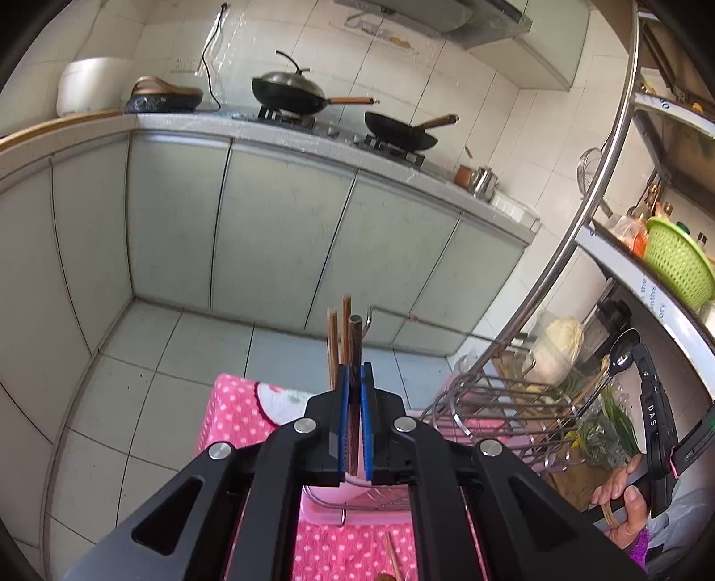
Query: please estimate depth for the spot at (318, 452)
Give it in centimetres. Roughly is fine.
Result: Estimated at 7 centimetres.
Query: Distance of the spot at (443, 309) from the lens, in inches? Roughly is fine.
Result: Maybe 46 inches.
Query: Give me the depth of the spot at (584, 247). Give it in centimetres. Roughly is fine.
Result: The spot at (584, 247) sits about 41 centimetres away.
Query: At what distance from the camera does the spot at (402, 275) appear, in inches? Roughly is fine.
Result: Close to 41 inches.
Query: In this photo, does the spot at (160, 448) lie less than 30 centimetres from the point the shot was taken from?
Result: no
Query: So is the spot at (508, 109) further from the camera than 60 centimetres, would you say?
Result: yes
